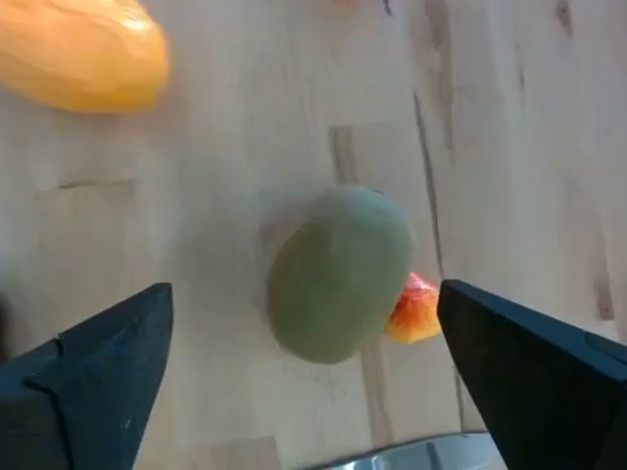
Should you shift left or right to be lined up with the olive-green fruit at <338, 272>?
right
